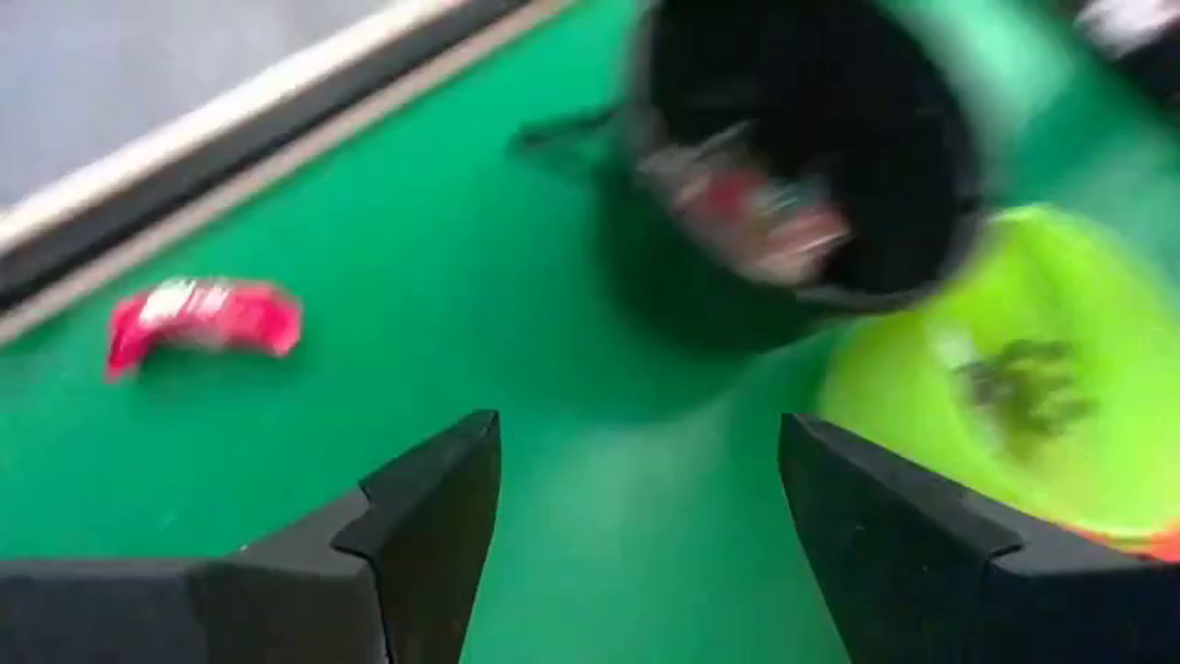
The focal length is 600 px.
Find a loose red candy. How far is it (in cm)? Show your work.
Location: (200, 320)
Edge pixels: (109, 335), (301, 308)
Apparent size = sqrt((301 - 109)**2 + (335 - 308)**2) = 194 px
Real size ~ 8.6 cm
Distance from the camera = focal length * real size / apparent size = 600 * 8.6 / 194 = 26.6 cm
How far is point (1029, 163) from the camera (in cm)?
47.2
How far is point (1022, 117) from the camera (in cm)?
48.7
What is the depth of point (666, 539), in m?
0.31
